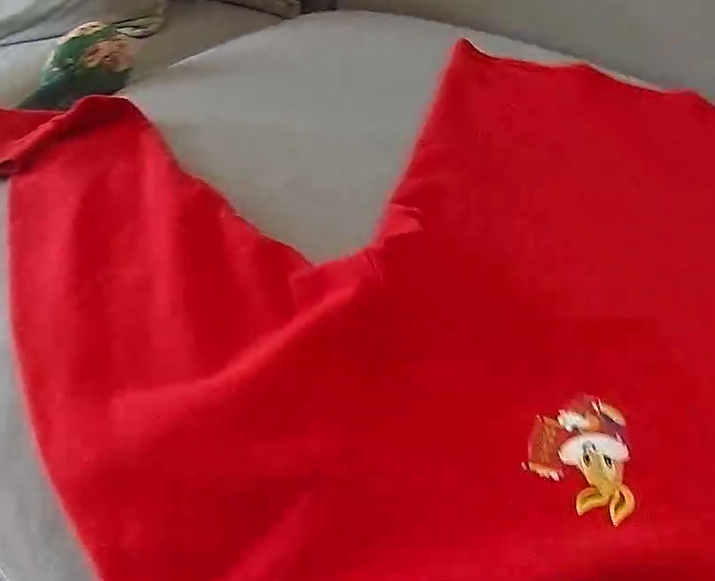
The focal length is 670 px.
Quick one: depth of the small embroidered cartoon emblem?
21.2 cm
Find a red long-sleeved knit shirt. Give the pixel, then the depth in centimetres.
[588, 319], 28.3 cm
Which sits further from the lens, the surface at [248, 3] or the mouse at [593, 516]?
There isn't a mouse in this view.
